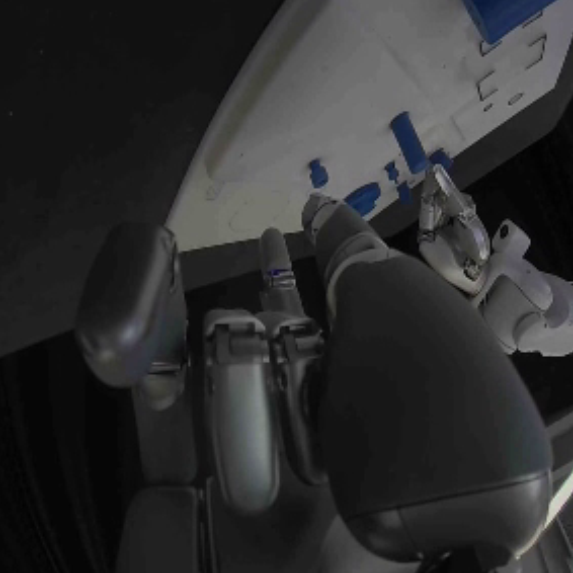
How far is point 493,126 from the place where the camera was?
0.917 ft

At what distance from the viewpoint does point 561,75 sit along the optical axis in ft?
0.65

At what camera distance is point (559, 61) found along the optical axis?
16.0 cm

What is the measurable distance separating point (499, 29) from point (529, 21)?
6.5 cm

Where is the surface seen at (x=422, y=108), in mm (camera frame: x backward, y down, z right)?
(-175, -113, 101)

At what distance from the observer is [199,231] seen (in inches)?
9.44

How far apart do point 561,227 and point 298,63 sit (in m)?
1.68

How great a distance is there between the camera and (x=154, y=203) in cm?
18.6

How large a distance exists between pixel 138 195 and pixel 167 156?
34mm

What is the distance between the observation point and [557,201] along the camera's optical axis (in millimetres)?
929

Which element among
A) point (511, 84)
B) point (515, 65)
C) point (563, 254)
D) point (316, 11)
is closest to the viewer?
point (316, 11)

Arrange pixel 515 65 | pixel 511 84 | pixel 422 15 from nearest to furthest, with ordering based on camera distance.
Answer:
1. pixel 422 15
2. pixel 515 65
3. pixel 511 84

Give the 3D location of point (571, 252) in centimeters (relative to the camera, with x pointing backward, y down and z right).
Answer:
(-91.3, -15.3, 151.1)

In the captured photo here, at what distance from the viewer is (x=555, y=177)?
0.91 meters

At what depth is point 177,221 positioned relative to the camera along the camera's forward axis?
8.21 inches

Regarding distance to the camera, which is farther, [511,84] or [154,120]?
[511,84]

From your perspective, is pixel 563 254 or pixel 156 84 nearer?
pixel 156 84

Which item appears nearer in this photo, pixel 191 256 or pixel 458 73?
pixel 458 73

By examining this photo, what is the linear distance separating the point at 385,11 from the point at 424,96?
0.08 m

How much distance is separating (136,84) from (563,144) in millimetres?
1689

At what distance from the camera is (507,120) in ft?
0.98

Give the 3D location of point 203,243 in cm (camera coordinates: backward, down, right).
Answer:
(-26.5, -3.3, -8.3)

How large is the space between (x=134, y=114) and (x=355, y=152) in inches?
6.26
